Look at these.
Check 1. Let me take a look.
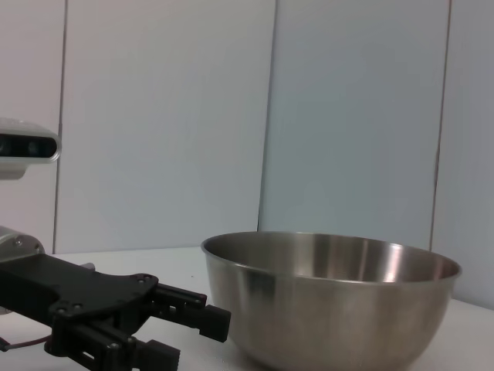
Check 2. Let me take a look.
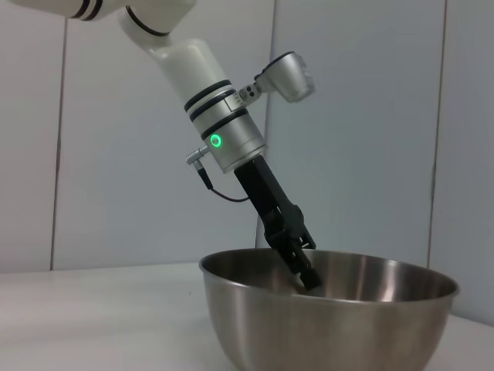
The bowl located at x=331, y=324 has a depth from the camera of 30.3 cm.
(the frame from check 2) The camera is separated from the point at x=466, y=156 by 65.2 cm.
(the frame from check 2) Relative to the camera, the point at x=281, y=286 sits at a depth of 50.1 cm.
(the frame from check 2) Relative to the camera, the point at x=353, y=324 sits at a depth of 30.2 cm.
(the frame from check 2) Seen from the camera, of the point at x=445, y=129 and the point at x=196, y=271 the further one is the point at x=196, y=271.
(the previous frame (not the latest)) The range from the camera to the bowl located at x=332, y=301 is 30.9 cm.
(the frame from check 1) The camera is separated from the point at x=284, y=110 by 95.1 cm.
